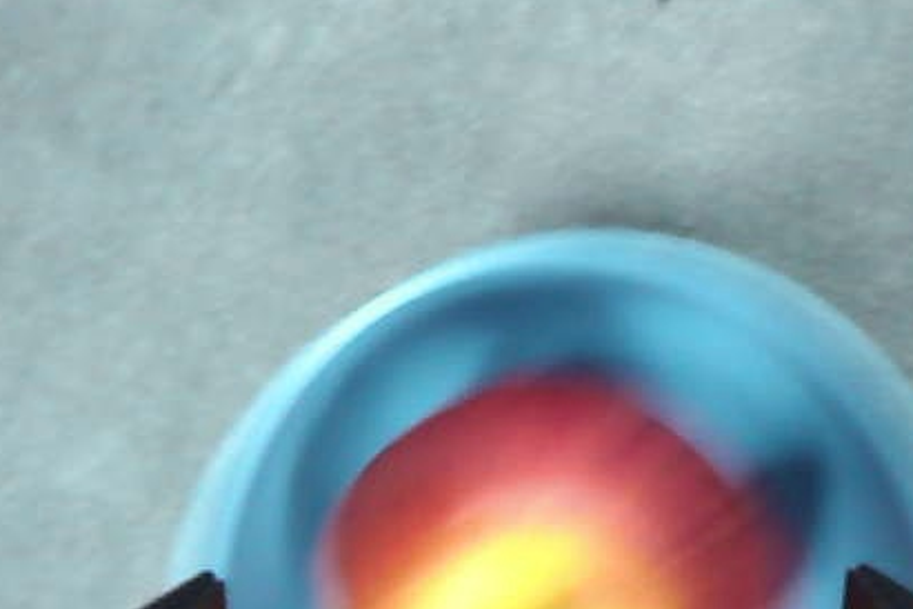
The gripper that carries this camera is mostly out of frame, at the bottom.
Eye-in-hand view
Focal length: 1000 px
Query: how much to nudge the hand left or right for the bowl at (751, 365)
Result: Right by 3.8 centimeters
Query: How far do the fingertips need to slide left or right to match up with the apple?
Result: Right by 0.1 centimeters
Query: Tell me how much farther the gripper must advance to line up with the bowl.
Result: Approximately 6.3 centimeters
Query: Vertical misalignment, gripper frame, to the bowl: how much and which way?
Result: Up by 0.6 centimeters
